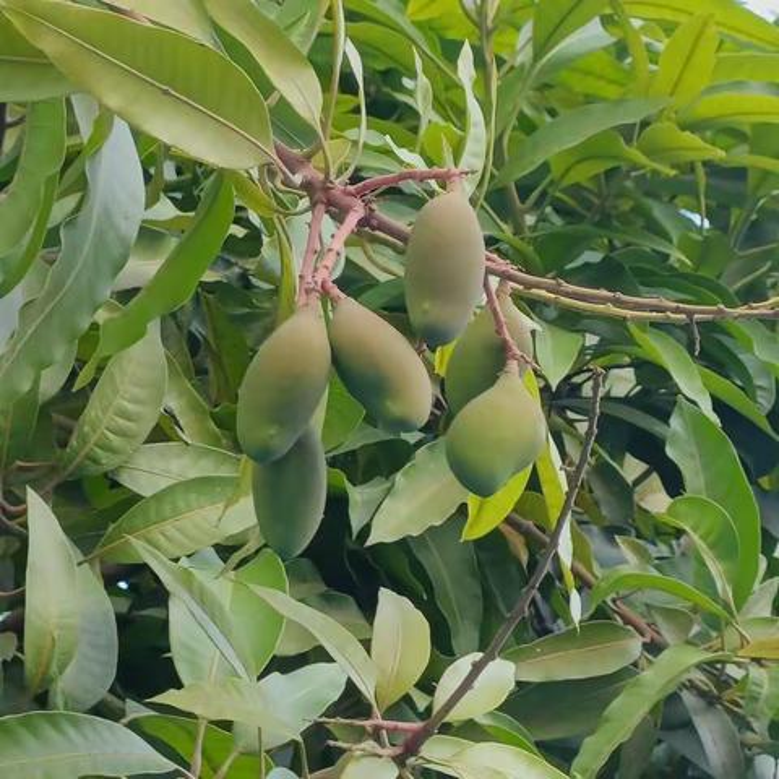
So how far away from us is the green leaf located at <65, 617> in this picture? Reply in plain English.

About 1.58 m.

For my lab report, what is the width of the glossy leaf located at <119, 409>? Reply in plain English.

Probably around 0.05 m.

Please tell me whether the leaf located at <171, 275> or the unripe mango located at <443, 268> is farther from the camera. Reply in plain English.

Looks like the leaf.

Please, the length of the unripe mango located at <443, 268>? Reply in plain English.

Around 0.08 m long.

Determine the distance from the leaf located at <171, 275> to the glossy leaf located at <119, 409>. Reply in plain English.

Straight line: 0.35 m.

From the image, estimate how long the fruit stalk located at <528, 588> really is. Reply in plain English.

Around 0.26 m, longest side.

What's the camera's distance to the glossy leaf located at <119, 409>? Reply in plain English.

The glossy leaf located at <119, 409> sits about 1.73 m away.

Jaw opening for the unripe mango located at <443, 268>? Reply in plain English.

That'd be about 0.04 m.

